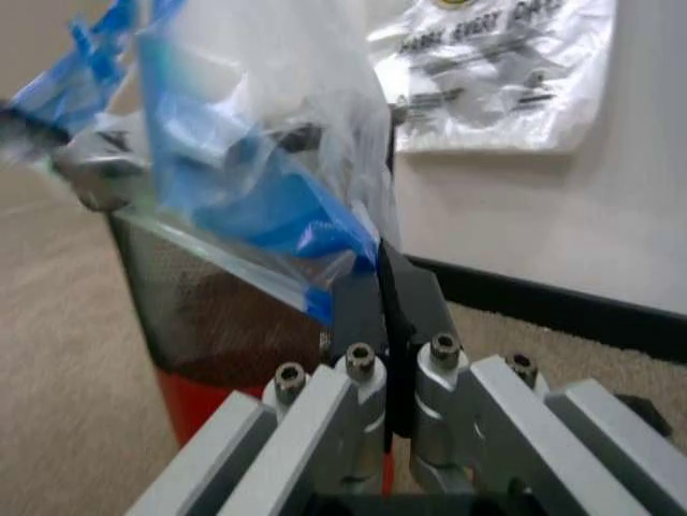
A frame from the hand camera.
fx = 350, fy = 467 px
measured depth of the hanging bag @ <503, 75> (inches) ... 17
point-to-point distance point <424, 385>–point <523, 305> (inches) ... 20
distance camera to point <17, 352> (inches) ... 24
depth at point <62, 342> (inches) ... 25
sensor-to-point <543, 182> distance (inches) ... 18
